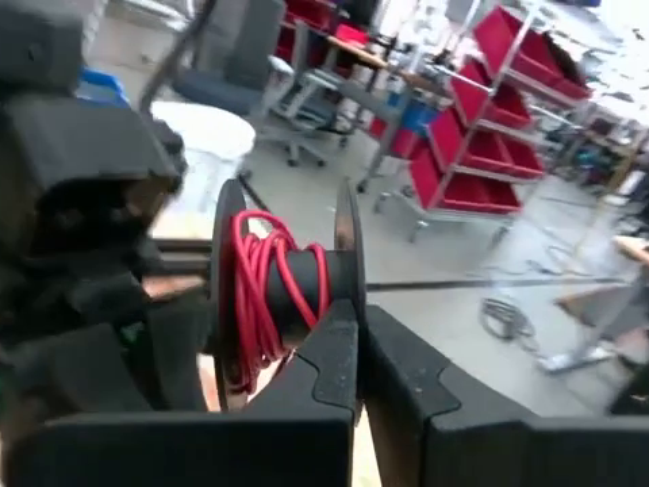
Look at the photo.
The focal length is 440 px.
distance from the spot at (517, 142) to the small black reel near (281, 290) is roughly 3.74 meters
The small black reel near (281, 290) has a depth from the camera of 0.12 meters.
Taking depth into account, the spot at (331, 52) and the spot at (2, 35) are 4.12 meters apart.
From the lens, the spot at (2, 35) is about 0.15 meters away.
Comparing how far the spot at (333, 33) and the spot at (426, 237) are from the camera, the farther is the spot at (333, 33).
The distance of the spot at (426, 237) from the spot at (422, 394) is about 3.39 meters.
When the spot at (331, 52) and the spot at (189, 129) are compared by distance to the camera, the closer is the spot at (189, 129).
From the viewpoint of this photo, the spot at (422, 394) is 0.06 meters away.
